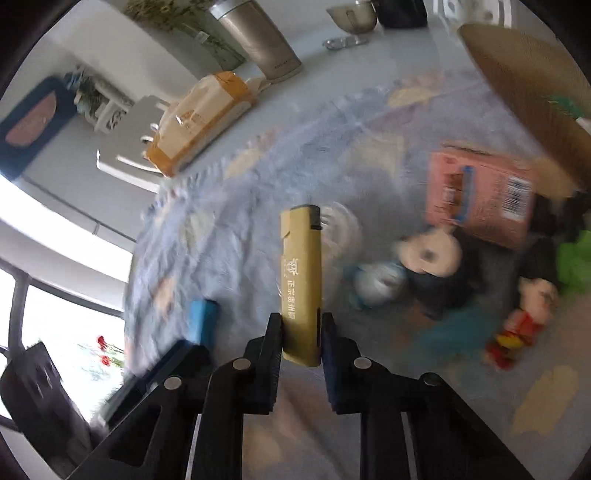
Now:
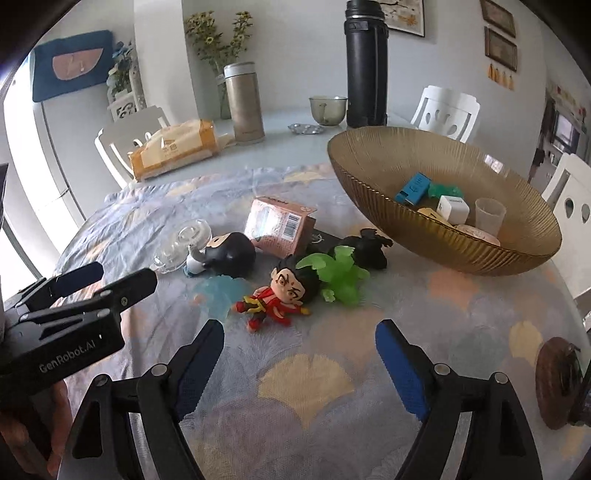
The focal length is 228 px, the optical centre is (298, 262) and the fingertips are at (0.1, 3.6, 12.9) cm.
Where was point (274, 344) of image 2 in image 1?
[524, 374]
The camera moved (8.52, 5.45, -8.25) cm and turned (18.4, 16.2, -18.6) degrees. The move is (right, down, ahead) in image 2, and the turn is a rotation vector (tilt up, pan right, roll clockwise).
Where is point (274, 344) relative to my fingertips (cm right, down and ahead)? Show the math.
Same point in image 1: (524, 374)
Lens distortion: too large to triangulate
Estimated depth ≈ 14.3 cm
Right of the camera ≈ -1.6 cm
Down from the camera ≈ 5.4 cm
From the fingertips = (right, down, depth) - fingertips = (-1.6, 5.4, 14.3) - (0.1, 3.6, 12.9) = (-1.7, 1.8, 1.4) cm
Between the fingers? no
